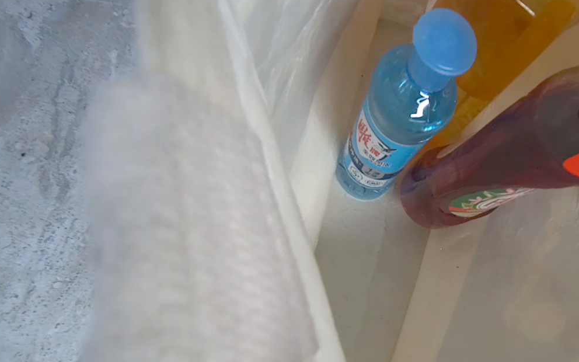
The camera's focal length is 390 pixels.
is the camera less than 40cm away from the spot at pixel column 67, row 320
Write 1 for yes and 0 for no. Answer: 1
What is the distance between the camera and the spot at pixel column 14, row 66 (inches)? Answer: 13.5in
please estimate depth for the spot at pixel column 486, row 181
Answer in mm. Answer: 204mm
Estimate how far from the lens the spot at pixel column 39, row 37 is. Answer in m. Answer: 0.351m
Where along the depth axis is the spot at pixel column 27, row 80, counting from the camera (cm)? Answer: 34.1cm
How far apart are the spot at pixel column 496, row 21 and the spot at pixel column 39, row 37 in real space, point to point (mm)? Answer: 320mm
